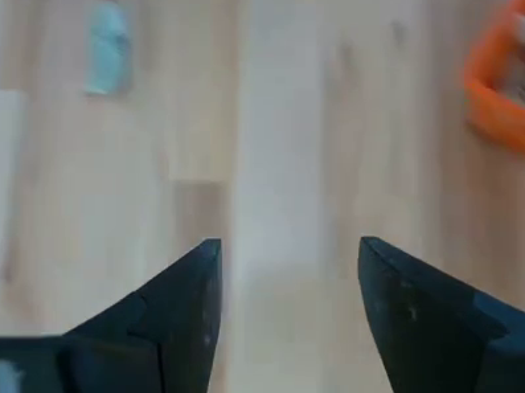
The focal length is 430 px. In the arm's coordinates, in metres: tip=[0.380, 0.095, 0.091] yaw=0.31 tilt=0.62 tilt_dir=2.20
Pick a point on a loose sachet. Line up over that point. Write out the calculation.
Loose sachet: pixel (107, 49)
Going straight down, the gripper lands at: (323, 270)
Offset right in the image ≈ -0.108 m
Offset up in the image ≈ 0.118 m
Image right, in the arm's axes = (cos(yaw), sin(yaw)) = (cos(0.31), sin(0.31)) = (0.952, 0.305)
Image up, in the arm's axes = (-sin(yaw), cos(yaw)) = (-0.305, 0.952)
Move = offset right × image right + offset up × image up = -0.108 × (0.952, 0.305) + 0.118 × (-0.305, 0.952) = (-0.139, 0.079) m
Goal = tip + move = (0.380, 0.095) + (-0.139, 0.079) = (0.241, 0.174) m
Length of the move = √((-0.139)² + 0.079²) = 0.160 m
Lined up before moving (within 0.02 m)? 0.160 ≥ 0.02, so no
